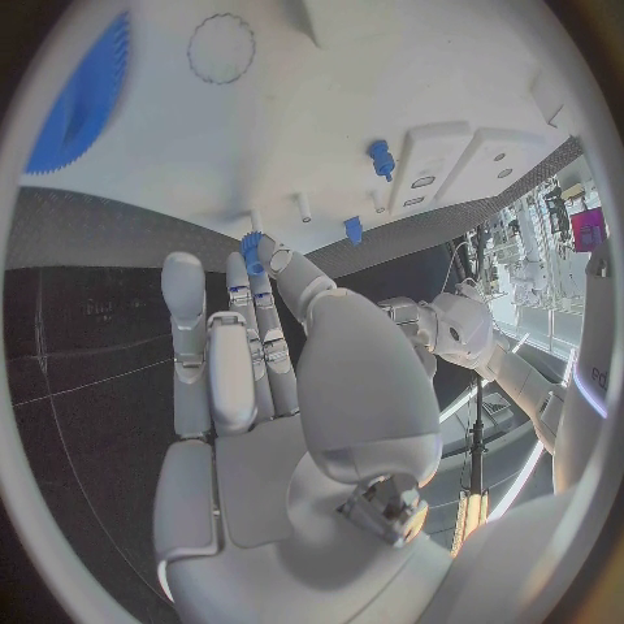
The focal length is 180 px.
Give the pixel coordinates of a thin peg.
302,206
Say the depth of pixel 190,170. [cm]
7.3 centimetres
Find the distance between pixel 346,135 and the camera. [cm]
8.4 centimetres
